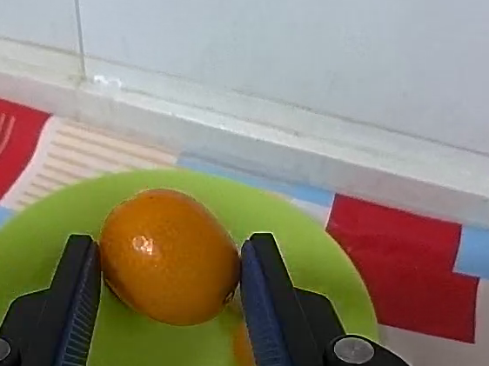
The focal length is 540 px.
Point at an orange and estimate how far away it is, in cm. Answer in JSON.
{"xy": [169, 258], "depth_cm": 11.4}
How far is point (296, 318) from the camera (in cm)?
8.7
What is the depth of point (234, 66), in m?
0.326
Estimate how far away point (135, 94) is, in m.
0.364
